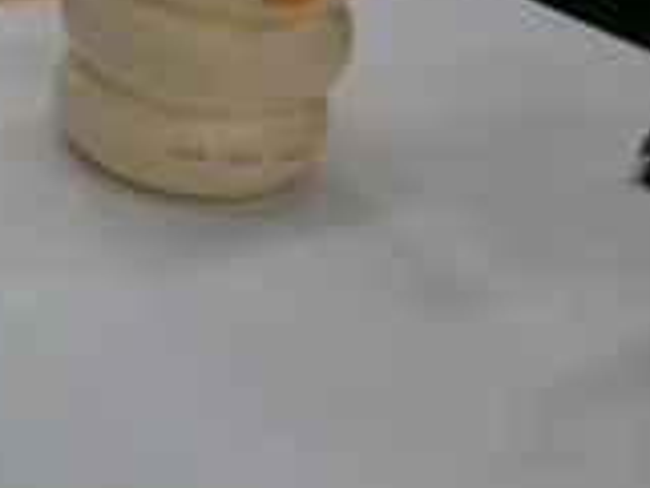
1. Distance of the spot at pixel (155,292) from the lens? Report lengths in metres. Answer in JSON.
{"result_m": 0.252}
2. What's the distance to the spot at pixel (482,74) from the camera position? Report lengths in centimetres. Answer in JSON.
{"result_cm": 48.7}
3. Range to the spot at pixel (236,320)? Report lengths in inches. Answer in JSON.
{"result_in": 9.8}
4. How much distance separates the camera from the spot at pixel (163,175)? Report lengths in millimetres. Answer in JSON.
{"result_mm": 291}
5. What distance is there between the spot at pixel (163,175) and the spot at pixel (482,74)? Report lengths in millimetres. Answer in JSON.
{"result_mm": 247}
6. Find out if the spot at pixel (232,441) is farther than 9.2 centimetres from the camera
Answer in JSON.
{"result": true}
